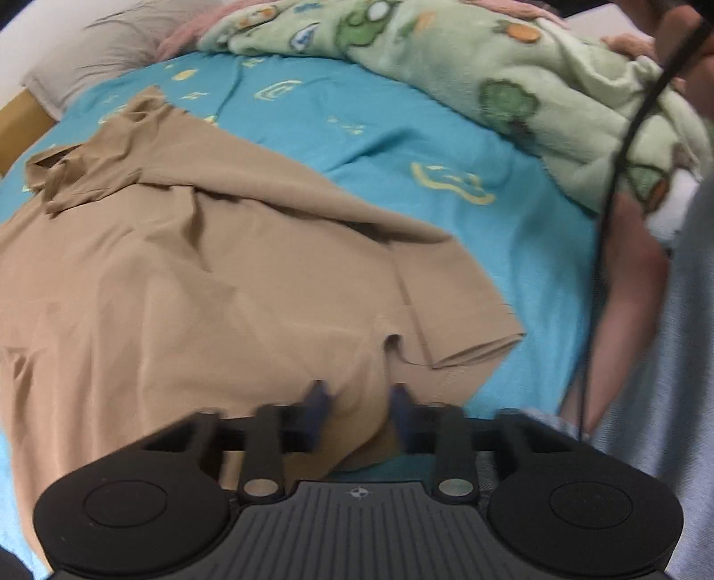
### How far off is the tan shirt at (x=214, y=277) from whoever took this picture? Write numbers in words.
nineteen centimetres

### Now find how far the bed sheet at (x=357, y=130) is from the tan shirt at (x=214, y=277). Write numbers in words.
twenty-six centimetres

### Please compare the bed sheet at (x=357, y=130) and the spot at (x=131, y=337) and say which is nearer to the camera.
the spot at (x=131, y=337)

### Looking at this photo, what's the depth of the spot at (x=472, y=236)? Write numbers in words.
twenty-two centimetres

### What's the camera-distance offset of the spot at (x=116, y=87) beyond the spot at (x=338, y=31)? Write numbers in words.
ten centimetres

